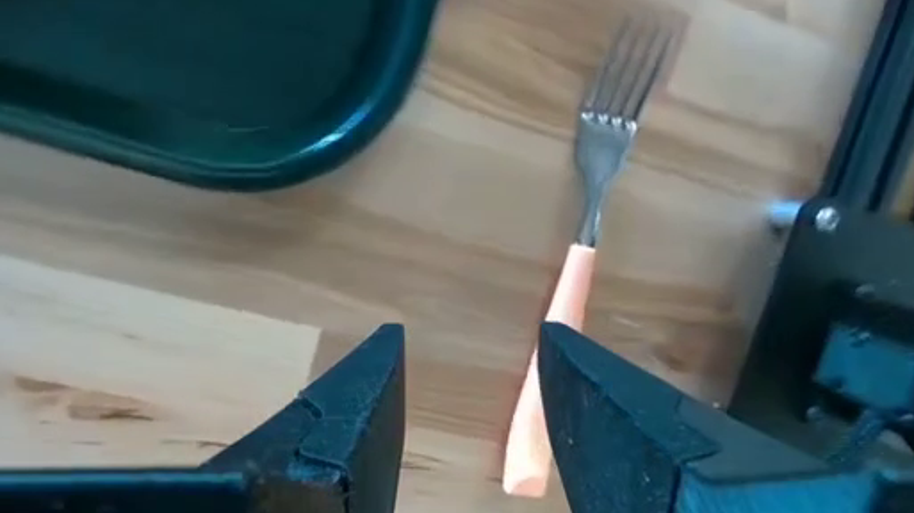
Prompt: alignment move for the fork?
Response: 71 mm to the right, 34 mm up

